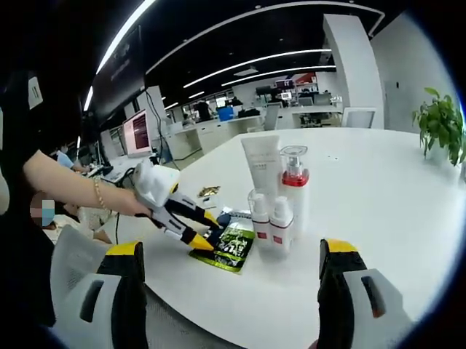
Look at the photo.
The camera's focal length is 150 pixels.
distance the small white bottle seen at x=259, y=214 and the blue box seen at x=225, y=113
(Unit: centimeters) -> I'd say 291.0 centimetres.
